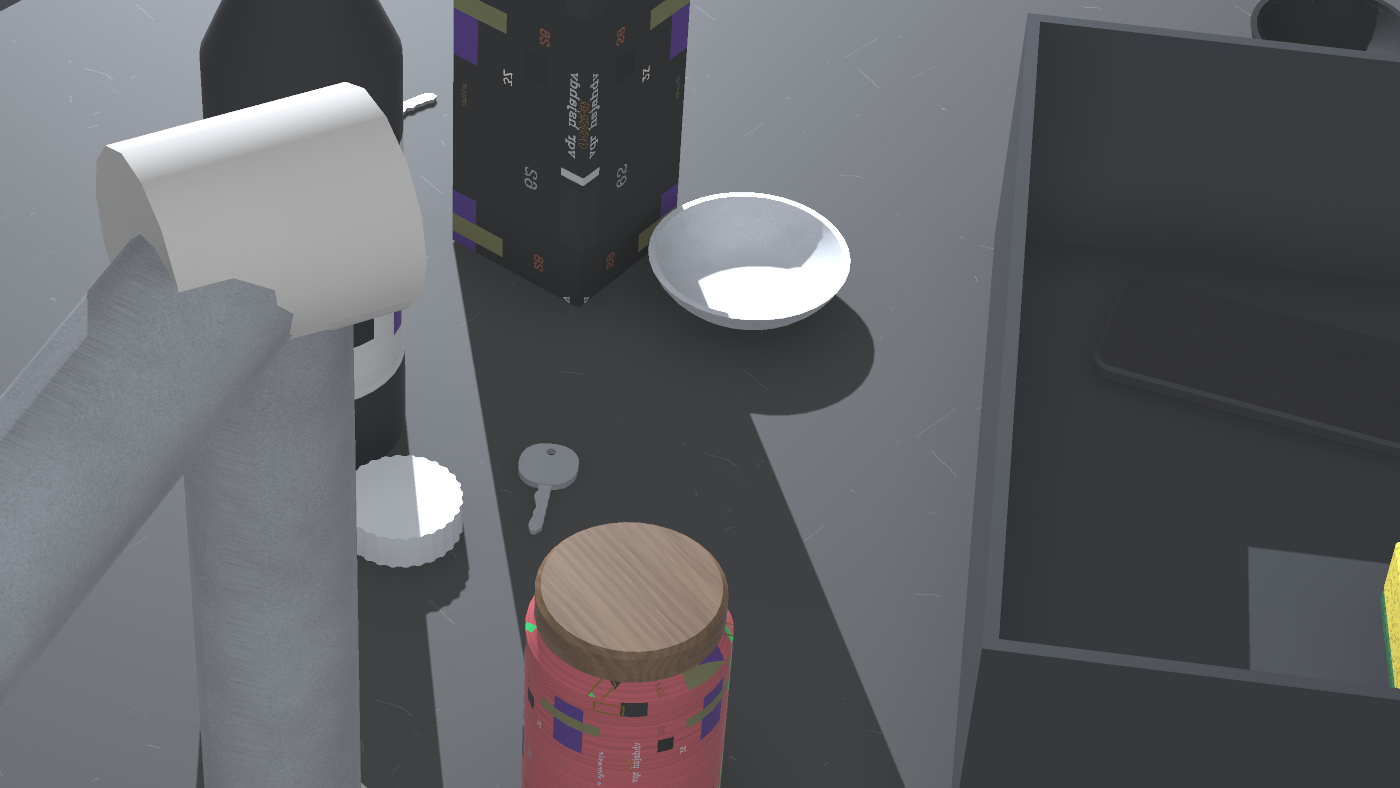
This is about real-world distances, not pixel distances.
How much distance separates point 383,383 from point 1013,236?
0.26 meters

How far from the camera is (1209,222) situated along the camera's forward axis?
4.653 feet

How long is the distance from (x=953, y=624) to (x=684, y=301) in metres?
0.20

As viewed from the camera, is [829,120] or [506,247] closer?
[506,247]

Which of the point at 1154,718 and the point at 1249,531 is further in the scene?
the point at 1249,531

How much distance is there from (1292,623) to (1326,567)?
37 mm

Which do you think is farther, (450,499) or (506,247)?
(506,247)

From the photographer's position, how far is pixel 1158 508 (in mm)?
1308

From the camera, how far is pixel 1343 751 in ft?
3.58

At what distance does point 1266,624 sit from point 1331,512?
0.07m

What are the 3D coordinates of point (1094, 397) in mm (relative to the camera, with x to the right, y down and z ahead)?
(168, 1, 1357)

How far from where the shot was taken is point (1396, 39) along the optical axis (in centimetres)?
154.3

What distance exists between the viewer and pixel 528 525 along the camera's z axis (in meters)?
1.28

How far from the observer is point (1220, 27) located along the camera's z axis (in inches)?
61.98

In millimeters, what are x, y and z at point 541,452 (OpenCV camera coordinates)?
(-65, 24, 1312)

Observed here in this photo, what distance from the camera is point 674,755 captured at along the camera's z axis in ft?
3.64

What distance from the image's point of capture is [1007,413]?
117.0 cm
